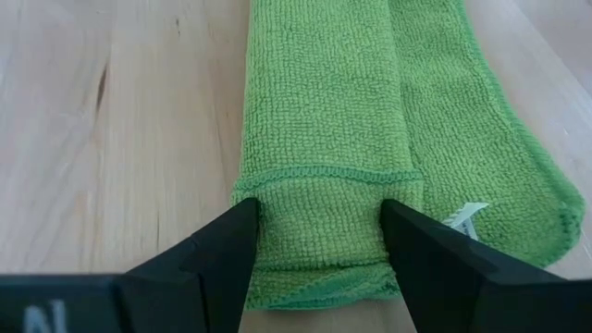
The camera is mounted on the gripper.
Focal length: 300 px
d(the green roll at (318, 208), the point at (274, 63)):
6.5 cm
the point at (390, 64) distance from viewpoint:
13.2 cm
the point at (507, 76)–the point at (311, 317) distance:
14.5 cm
